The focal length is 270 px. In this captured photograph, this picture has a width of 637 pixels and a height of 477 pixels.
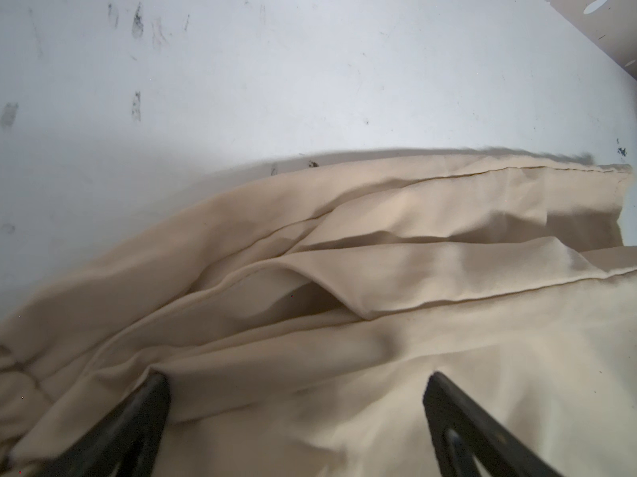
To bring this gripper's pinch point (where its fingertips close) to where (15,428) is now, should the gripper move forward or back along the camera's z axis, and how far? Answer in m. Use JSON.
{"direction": "back", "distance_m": 0.021}

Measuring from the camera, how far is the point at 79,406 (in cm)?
7.9

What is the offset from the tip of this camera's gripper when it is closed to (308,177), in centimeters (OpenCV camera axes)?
(0.4, -7.7, 3.8)

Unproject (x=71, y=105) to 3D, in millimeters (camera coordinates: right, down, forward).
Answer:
(-94, -48, 93)

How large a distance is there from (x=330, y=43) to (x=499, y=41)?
0.203 meters

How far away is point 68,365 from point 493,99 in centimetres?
31.9

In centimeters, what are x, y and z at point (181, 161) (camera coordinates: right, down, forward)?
(-5.9, -3.1, 11.0)

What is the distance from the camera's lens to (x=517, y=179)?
0.226 metres

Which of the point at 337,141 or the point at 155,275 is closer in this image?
the point at 155,275

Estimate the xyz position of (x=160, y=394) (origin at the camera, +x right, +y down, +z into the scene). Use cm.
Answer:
(-5.3, 4.9, 8.6)

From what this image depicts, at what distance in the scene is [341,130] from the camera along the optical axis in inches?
6.07

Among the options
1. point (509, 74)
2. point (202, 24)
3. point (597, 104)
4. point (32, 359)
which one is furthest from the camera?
point (597, 104)

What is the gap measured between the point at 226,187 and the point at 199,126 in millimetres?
28

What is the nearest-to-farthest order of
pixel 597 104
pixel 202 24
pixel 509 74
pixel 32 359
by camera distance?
pixel 32 359 → pixel 202 24 → pixel 509 74 → pixel 597 104

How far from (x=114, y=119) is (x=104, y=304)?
0.068 metres

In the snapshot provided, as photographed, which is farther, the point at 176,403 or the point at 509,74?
the point at 509,74

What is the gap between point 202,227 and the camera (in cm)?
10.6

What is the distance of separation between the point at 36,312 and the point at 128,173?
0.053m

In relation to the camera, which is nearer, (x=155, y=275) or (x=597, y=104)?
(x=155, y=275)

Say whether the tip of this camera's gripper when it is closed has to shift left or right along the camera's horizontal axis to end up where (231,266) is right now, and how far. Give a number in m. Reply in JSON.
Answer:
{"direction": "left", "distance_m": 0.028}

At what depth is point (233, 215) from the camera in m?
0.113

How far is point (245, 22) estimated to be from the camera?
0.134 m

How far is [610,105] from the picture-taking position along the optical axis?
0.386m

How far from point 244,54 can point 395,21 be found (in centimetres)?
12.4

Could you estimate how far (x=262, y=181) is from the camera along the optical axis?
121mm

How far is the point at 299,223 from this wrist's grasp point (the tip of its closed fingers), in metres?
0.066

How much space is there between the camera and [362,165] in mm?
151
